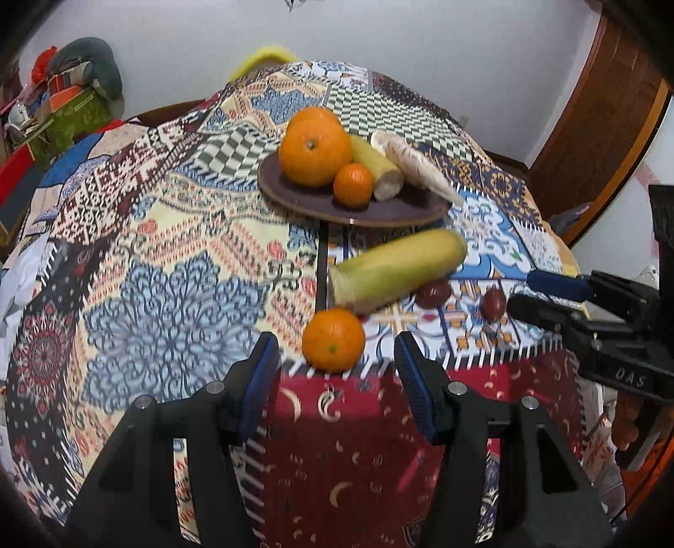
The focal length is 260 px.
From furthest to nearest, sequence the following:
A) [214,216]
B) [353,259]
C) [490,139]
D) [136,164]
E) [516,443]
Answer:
[490,139], [136,164], [214,216], [353,259], [516,443]

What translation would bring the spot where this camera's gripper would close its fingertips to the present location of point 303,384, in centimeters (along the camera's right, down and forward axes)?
(-1.9, 2.7, 0.1)

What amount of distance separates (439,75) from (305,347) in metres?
1.70

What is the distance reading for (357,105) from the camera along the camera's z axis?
1.325 ft

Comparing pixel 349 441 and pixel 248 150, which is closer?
pixel 349 441

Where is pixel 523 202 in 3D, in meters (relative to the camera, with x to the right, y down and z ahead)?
(0.295, -0.110, 0.324)

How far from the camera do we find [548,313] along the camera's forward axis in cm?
11.3

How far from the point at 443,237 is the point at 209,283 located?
16.6cm

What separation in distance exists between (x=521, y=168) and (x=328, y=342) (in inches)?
100.65

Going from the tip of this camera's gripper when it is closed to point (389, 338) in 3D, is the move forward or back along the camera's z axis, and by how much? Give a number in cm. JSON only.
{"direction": "forward", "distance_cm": 2.7}

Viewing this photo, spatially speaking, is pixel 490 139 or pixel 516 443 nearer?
pixel 516 443

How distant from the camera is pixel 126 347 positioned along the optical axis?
11.3 centimetres

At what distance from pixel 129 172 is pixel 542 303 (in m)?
0.40

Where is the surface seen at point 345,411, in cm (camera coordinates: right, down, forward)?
(0.4, 7.4, 12.3)

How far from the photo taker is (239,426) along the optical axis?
64 mm

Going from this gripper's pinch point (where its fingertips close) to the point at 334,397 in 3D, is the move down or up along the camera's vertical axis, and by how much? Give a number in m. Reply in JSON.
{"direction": "down", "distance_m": 0.033}

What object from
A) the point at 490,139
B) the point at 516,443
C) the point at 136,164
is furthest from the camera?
the point at 490,139

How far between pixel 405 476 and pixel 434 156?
392mm

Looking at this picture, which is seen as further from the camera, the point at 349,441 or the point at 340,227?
the point at 340,227

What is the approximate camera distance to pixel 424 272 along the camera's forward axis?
0.16 metres

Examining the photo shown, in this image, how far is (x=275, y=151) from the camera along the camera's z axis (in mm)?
261

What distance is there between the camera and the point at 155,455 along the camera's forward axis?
4.4 cm

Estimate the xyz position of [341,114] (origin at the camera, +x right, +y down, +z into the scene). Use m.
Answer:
(0.006, -0.268, 0.382)

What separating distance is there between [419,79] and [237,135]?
145.9 cm

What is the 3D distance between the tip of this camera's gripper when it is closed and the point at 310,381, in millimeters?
30

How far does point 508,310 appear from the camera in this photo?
0.455 ft

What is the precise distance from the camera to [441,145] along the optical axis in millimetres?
360
